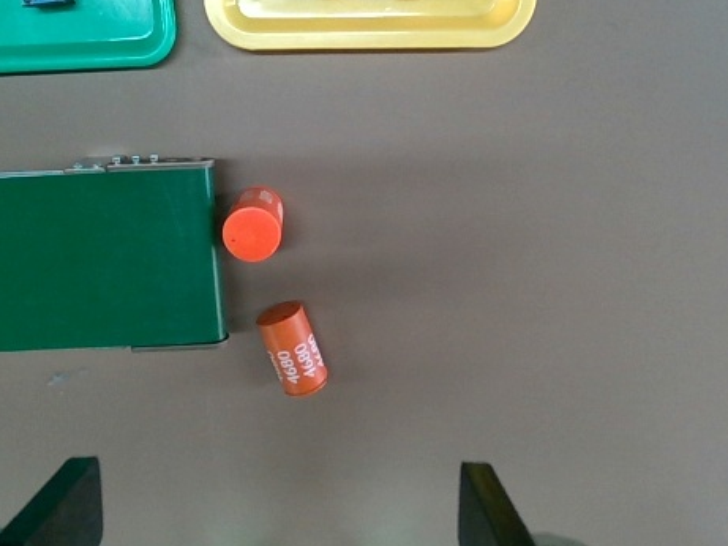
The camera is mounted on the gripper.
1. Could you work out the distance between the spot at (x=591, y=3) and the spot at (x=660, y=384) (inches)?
It comes to 15.3 in.
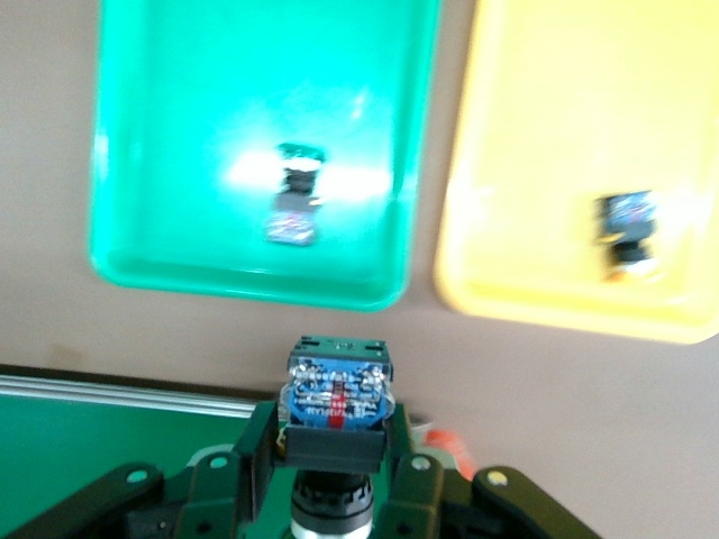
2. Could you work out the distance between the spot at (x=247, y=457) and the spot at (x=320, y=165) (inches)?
It comes to 11.1 in.
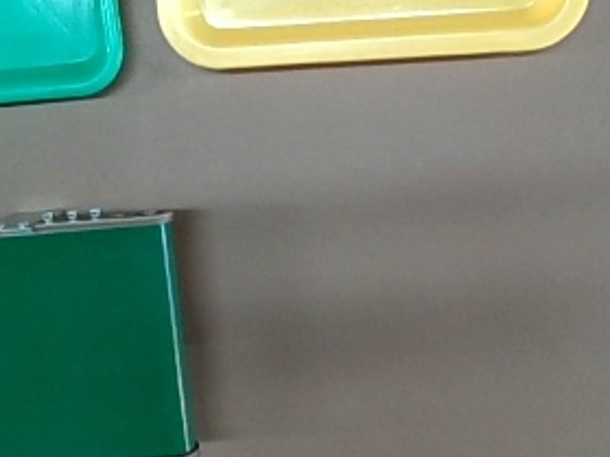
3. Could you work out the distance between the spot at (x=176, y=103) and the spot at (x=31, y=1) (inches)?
It comes to 4.5 in.
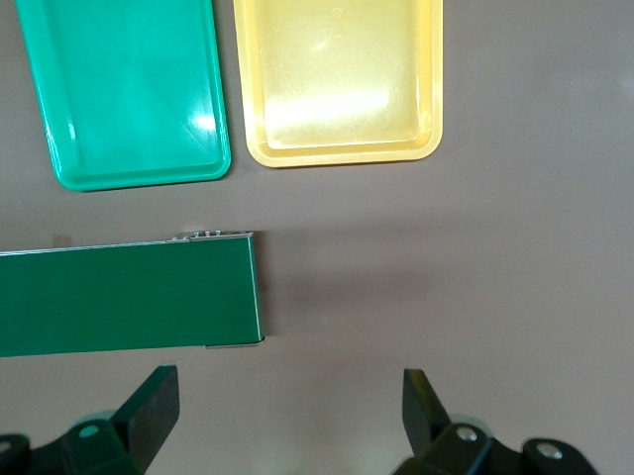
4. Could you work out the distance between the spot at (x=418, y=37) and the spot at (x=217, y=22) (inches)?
It comes to 10.7 in.
